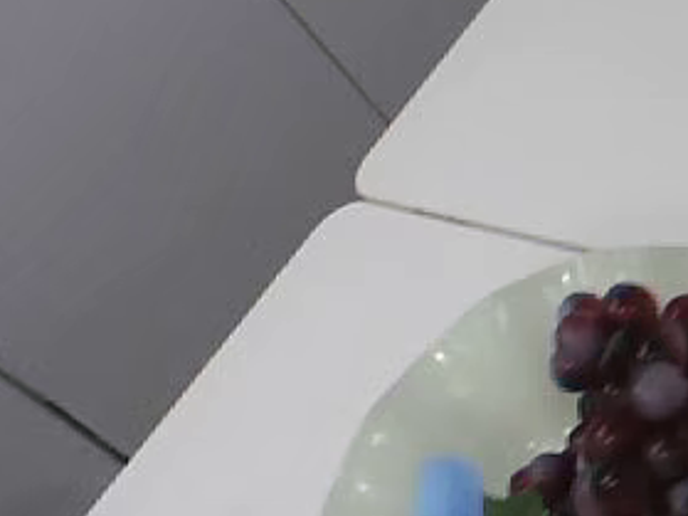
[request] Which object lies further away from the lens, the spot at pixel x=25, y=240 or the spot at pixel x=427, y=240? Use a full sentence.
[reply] Between the spot at pixel x=25, y=240 and the spot at pixel x=427, y=240, the greater distance from the camera belongs to the spot at pixel x=25, y=240.
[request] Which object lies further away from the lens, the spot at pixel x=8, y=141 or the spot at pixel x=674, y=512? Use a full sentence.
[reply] Between the spot at pixel x=8, y=141 and the spot at pixel x=674, y=512, the greater distance from the camera belongs to the spot at pixel x=8, y=141.
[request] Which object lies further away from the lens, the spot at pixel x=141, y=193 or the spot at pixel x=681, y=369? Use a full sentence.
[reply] Between the spot at pixel x=141, y=193 and the spot at pixel x=681, y=369, the greater distance from the camera belongs to the spot at pixel x=141, y=193.
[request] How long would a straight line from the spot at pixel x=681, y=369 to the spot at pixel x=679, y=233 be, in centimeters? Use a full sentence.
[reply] A straight line from the spot at pixel x=681, y=369 to the spot at pixel x=679, y=233 would be 20.1 cm long.
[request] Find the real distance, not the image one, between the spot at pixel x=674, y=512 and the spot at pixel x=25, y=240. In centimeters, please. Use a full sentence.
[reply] The real-world distance between the spot at pixel x=674, y=512 and the spot at pixel x=25, y=240 is approximately 82.6 cm.
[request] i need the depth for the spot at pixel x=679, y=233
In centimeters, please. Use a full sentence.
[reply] The distance between the lens and the spot at pixel x=679, y=233 is 57.0 cm.
